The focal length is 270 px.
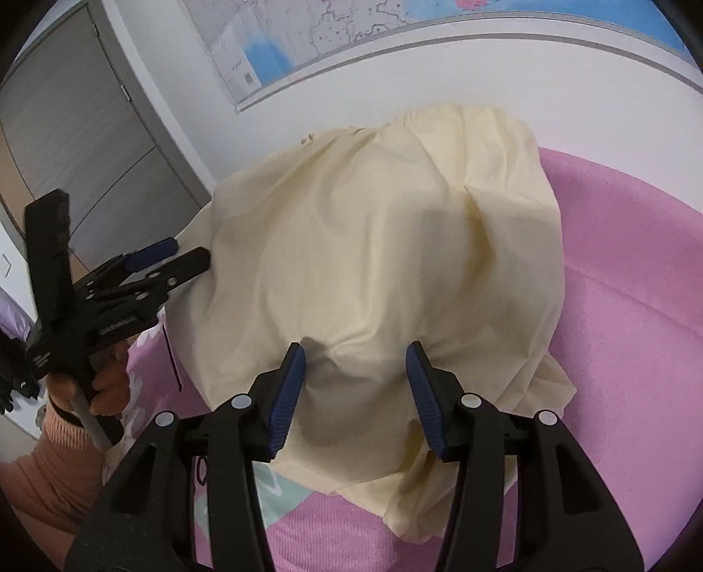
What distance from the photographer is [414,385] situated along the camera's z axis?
0.098 meters

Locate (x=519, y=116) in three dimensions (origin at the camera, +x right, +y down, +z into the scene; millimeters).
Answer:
(147, -148, 170)

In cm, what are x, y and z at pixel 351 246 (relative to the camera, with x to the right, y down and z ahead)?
(0.0, -2.0, 13.5)

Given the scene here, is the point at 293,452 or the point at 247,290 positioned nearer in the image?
the point at 293,452

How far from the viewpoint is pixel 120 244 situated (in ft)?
3.235

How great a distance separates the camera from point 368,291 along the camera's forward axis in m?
0.123

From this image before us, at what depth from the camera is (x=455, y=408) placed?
2.86 inches

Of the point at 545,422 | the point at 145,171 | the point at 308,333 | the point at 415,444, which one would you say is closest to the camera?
the point at 545,422

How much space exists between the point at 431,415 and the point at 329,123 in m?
0.403

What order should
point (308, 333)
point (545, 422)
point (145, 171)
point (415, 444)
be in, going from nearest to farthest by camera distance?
point (545, 422) < point (415, 444) < point (308, 333) < point (145, 171)

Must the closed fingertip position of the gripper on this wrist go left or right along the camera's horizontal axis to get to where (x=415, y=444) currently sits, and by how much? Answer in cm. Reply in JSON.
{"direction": "right", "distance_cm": 2.6}

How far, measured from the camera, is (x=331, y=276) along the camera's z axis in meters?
0.134

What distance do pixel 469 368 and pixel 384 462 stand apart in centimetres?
5.4

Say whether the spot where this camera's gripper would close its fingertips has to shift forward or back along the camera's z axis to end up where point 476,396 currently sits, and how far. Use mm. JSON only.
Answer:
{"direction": "back", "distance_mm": 55}

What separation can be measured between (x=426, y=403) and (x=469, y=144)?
0.154m

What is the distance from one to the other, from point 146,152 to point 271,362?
4.413ft

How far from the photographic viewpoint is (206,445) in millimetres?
60

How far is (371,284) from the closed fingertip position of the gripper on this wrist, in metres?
0.038

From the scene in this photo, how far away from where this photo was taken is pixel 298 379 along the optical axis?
0.104 metres

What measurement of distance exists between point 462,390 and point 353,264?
7.6 cm

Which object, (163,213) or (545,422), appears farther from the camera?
(163,213)

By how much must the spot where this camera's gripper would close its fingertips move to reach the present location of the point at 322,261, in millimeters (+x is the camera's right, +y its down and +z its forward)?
(-16, -49, 9)

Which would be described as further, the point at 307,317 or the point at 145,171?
the point at 145,171

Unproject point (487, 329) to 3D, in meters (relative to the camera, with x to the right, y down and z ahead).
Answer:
(0.061, 0.019, 0.111)

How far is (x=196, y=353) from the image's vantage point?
0.148 m

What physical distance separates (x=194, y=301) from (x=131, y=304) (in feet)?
0.160

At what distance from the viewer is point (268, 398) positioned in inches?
3.15
